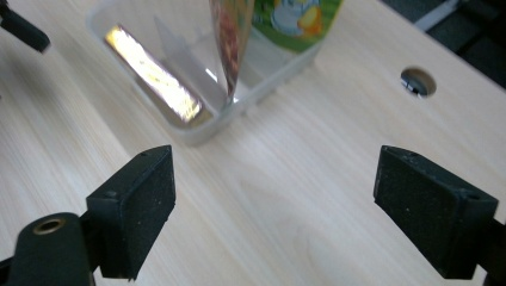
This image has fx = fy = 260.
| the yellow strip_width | 2.1cm |
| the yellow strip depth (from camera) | 23.9cm |
